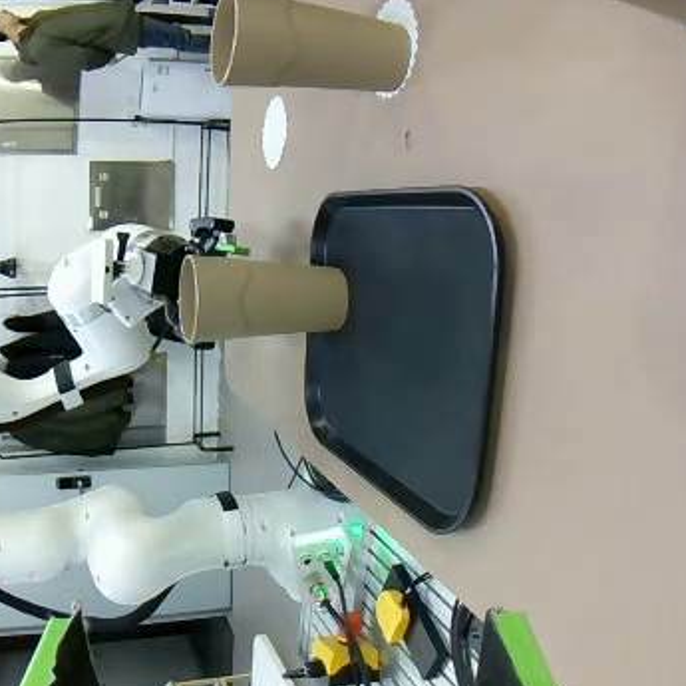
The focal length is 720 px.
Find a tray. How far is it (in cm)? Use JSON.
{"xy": [398, 382], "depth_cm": 62.3}
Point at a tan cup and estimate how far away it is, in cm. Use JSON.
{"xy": [271, 42], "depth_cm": 50.3}
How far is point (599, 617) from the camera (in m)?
0.390
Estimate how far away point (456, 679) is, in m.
0.814
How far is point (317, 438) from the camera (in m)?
0.772
